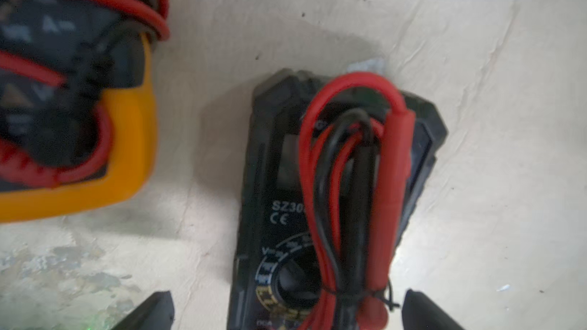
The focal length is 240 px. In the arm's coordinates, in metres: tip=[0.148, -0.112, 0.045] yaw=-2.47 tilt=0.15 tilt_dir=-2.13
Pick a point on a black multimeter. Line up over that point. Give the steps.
Black multimeter: at (279, 215)
Where the gripper would land: (286, 289)
Gap right in the picture ≈ -0.003 m
Gap up in the picture ≈ 0.035 m
Picture right, in the arm's axes = (cos(yaw), sin(yaw)) = (cos(-2.47), sin(-2.47)) = (-0.783, -0.622)
Picture up, in the arm's axes = (-sin(yaw), cos(yaw)) = (0.622, -0.783)
Move = gap right × picture right + gap up × picture up = -0.003 × (-0.783, -0.622) + 0.035 × (0.622, -0.783) = (0.024, -0.026) m
Target = tip + move = (0.148, -0.112) + (0.024, -0.026) = (0.172, -0.138) m
Distance to move = √(0.024² + (-0.026)²) = 0.035 m
Already lined up (within 0.02 m)? 0.035 ≥ 0.02, so no
